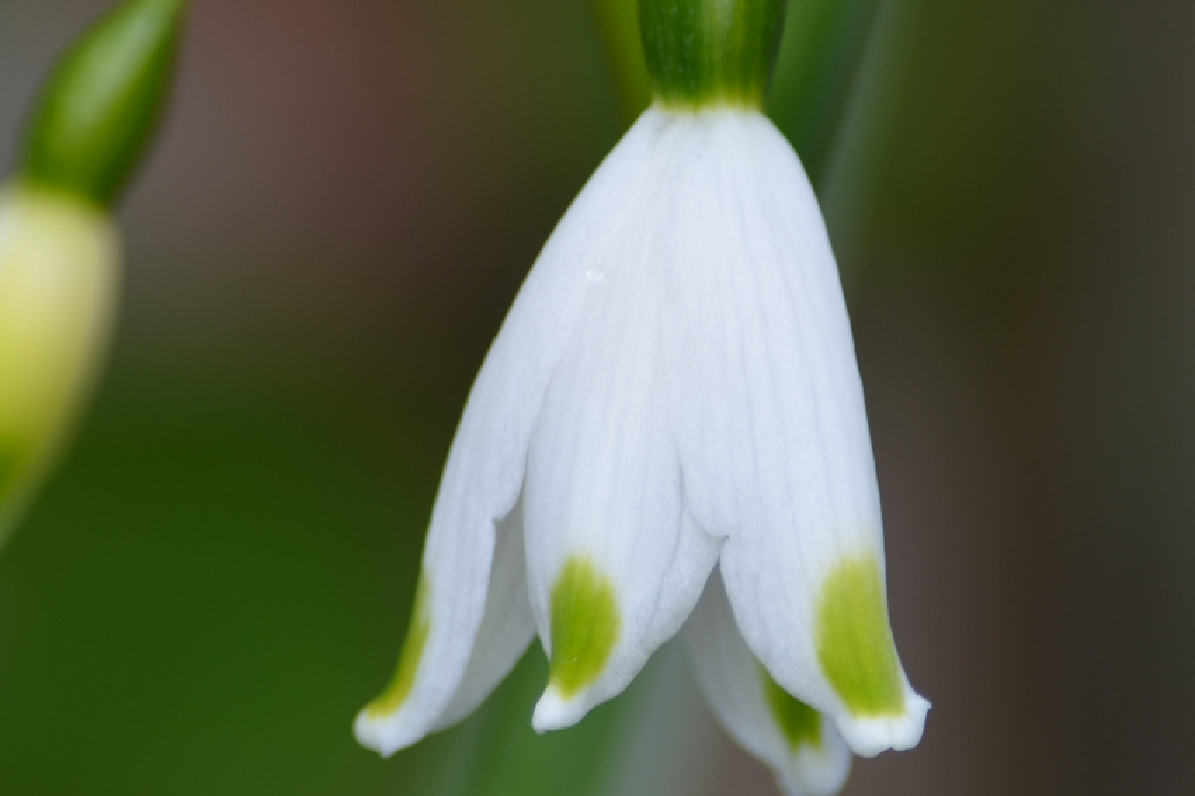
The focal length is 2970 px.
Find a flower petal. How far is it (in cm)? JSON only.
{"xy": [778, 426], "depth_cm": 7.2}
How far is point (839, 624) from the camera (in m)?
0.070
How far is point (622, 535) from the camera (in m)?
0.071
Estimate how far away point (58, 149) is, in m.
0.085
